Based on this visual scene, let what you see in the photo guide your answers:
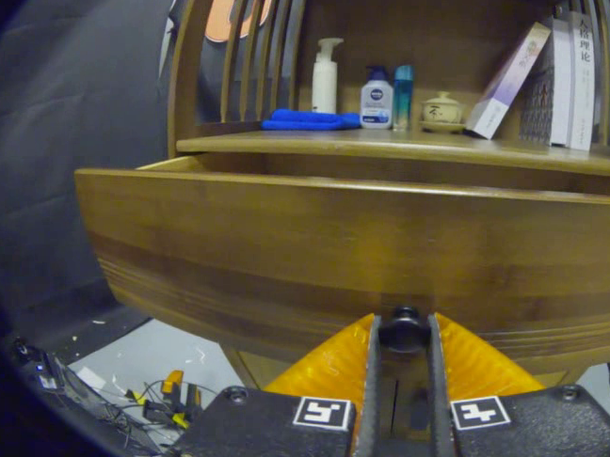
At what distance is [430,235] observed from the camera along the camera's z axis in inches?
4.94

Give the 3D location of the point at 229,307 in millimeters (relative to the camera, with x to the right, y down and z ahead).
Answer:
(-52, 58, 186)

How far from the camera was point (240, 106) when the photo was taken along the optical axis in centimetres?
42.4

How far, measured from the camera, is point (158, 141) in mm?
1038

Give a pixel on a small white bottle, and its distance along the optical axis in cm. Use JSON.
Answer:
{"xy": [376, 99], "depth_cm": 49.0}

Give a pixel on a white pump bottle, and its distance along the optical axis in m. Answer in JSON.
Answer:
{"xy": [326, 77], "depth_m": 0.473}

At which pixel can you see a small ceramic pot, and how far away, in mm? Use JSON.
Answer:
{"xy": [441, 109], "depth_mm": 422}

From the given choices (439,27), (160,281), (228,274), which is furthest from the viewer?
(439,27)

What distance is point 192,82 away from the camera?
1.006 feet

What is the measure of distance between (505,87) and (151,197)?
17.60 inches

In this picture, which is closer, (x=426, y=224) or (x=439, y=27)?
(x=426, y=224)

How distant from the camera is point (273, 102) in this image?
0.50 m

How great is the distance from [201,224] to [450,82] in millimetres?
533

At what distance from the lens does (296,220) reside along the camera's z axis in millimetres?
145

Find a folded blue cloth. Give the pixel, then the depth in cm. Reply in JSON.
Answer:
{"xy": [311, 119], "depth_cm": 44.8}

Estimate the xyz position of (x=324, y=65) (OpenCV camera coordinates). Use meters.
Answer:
(0.013, -0.326, 0.466)

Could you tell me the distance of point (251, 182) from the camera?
0.14 m

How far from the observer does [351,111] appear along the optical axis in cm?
55.6

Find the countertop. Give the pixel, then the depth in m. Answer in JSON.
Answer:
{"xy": [435, 149], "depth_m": 0.220}

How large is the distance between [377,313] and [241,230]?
0.281 feet

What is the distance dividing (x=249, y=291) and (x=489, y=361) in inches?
5.15

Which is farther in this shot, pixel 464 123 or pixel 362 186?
pixel 464 123
